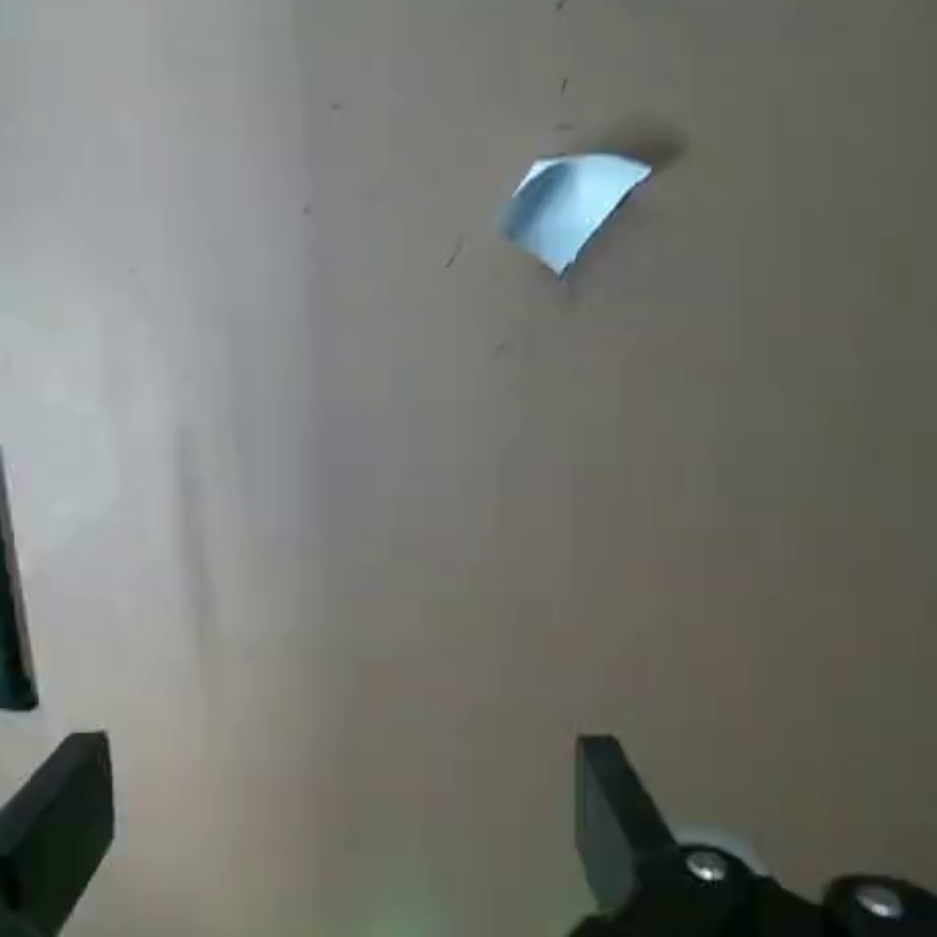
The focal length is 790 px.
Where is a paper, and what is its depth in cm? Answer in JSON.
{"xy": [564, 196], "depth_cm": 41.2}
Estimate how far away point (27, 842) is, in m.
0.11
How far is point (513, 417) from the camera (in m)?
0.46
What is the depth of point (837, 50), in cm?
37.2
